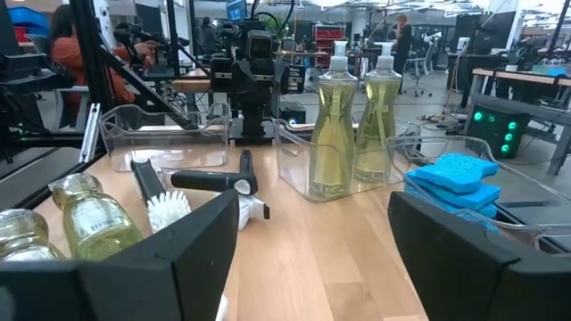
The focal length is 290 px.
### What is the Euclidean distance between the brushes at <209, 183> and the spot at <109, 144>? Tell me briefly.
My estimate is 0.282 metres.

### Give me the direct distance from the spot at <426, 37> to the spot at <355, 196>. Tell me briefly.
Close to 4.536 metres.

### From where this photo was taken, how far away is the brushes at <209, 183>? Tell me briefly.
Somewhere near 0.458 metres.

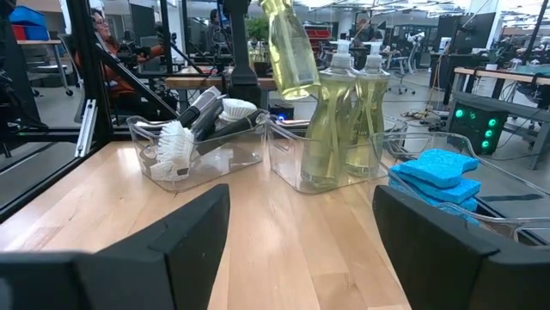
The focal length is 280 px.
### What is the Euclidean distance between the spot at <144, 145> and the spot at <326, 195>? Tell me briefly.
My estimate is 0.346 metres.

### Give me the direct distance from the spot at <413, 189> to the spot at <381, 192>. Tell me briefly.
Close to 0.338 metres.

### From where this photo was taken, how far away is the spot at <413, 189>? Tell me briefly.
Somewhere near 0.398 metres.

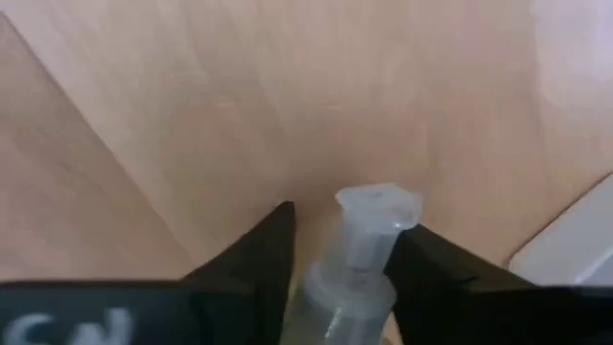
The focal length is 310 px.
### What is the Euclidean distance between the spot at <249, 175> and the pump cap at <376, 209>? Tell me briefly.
My estimate is 0.041 metres.

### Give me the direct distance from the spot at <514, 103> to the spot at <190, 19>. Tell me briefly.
Close to 0.121 metres.

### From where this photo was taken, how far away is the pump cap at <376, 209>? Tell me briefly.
Somewhere near 0.083 metres.

